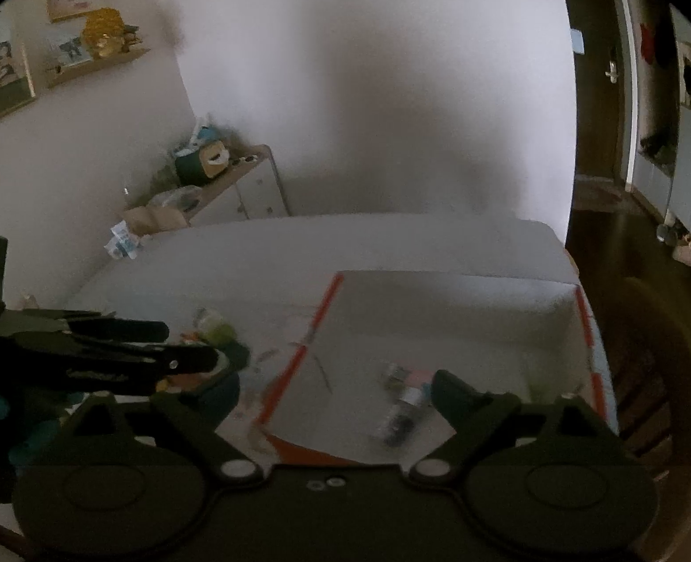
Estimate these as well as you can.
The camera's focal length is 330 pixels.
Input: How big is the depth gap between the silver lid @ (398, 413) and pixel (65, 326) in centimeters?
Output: 13.6 cm
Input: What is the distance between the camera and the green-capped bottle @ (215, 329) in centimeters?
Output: 44.8 cm
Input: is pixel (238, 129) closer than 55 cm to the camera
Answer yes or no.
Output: No
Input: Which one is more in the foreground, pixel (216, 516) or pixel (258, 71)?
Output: Pixel (216, 516)
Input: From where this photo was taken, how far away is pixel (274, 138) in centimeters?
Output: 130.2 cm
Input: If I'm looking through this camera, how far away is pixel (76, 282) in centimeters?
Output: 80.0 cm
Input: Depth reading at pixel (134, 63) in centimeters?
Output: 91.1 cm
